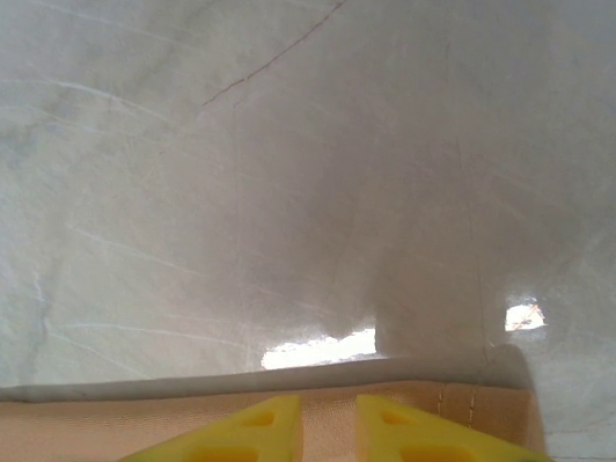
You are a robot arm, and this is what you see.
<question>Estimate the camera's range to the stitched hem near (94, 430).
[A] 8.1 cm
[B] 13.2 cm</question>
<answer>[B] 13.2 cm</answer>
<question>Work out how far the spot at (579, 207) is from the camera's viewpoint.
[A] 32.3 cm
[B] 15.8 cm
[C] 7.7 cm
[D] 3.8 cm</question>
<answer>[C] 7.7 cm</answer>
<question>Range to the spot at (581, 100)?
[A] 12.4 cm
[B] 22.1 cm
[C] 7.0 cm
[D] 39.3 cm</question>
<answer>[C] 7.0 cm</answer>
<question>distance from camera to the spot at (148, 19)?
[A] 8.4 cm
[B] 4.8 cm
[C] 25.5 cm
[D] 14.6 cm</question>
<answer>[A] 8.4 cm</answer>
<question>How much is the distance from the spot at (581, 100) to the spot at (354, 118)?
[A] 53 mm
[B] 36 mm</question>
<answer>[B] 36 mm</answer>
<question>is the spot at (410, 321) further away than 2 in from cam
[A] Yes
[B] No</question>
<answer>[A] Yes</answer>
